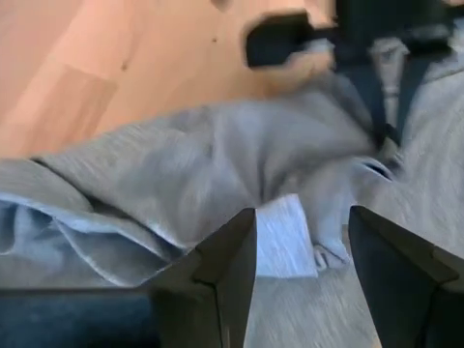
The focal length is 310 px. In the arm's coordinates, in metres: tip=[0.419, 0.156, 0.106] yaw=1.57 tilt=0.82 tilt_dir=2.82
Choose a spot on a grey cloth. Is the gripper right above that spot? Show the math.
Grey cloth: at (84, 216)
Where the gripper would land: (235, 265)
Gap right in the image ~ -0.087 m
Gap up in the image ~ 0.018 m
Image right, in the arm's axes = (cos(yaw), sin(yaw)) = (cos(1.57), sin(1.57)) = (0.001, 1.000)
Image up, in the arm's axes = (-sin(yaw), cos(yaw)) = (-1.000, 0.001)
Move = gap right * image right + gap up * image up = -0.087 * (0.001, 1.000) + 0.018 * (-1.000, 0.001) = (-0.018, -0.087) m
Target = tip + move = (0.419, 0.156) + (-0.018, -0.087) = (0.401, 0.069) m
Length of the move = sqrt((-0.018)**2 + (-0.087)**2) = 0.089 m
Lined up (within 0.02 m)? 0.089 >= 0.02, so no
